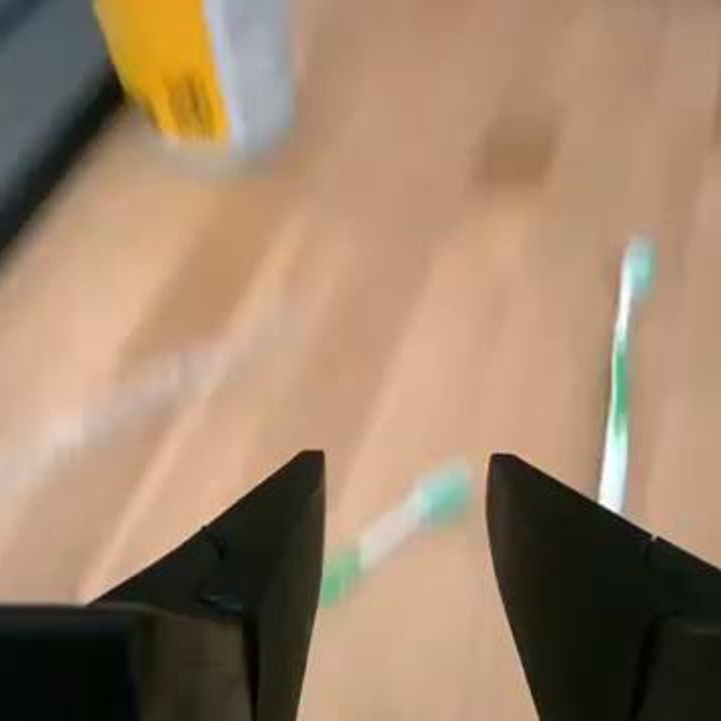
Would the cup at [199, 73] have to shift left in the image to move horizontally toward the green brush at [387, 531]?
no
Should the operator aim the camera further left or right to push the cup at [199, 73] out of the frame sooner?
right
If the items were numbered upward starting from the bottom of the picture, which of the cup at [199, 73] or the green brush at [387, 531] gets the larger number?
the cup
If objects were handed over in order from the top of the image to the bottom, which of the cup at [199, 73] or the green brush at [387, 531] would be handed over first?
the cup
